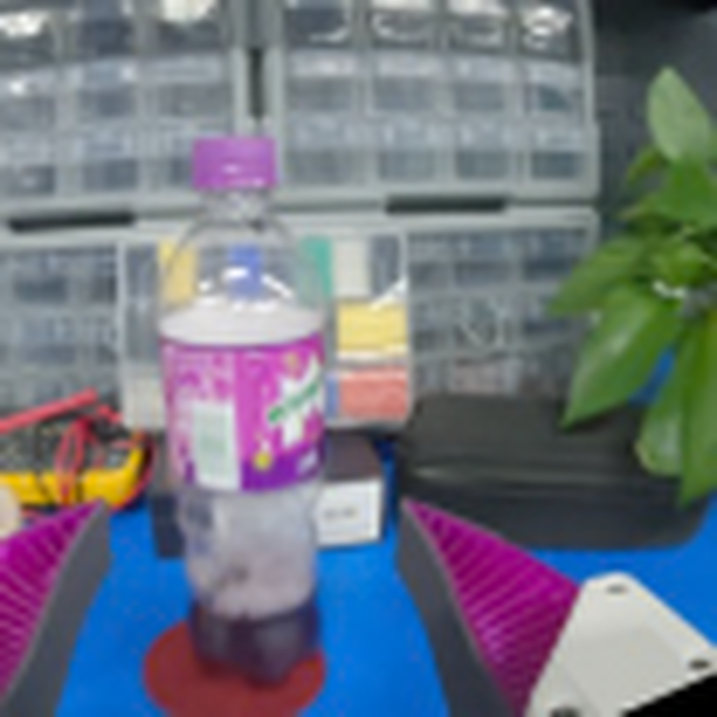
Question: Distance of the point at x=224, y=520 from the lens (cm)?
Answer: 21.1

Question: How much more depth does the point at x=31, y=299 have than the point at x=699, y=106 (cm)?
Answer: 9.2

Question: Find the depth of the point at x=341, y=437. In cm, please.
Answer: 40.4

